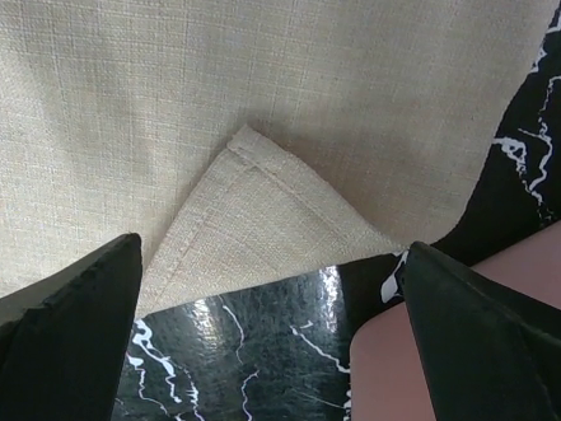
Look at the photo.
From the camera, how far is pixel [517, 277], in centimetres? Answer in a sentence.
From where the picture was taken, pixel [517, 277] is about 17.0 centimetres away.
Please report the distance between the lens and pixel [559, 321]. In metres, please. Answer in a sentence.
Seen from the camera, pixel [559, 321] lies at a depth of 0.087 metres.
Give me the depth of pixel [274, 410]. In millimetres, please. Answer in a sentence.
Pixel [274, 410] has a depth from the camera of 269 millimetres.
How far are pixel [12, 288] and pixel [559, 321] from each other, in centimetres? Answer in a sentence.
Taking depth into account, pixel [12, 288] and pixel [559, 321] are 19.9 centimetres apart.
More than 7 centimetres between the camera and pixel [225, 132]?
yes
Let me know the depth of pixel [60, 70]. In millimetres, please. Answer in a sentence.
Along the camera's viewing axis, pixel [60, 70] is 142 millimetres out.
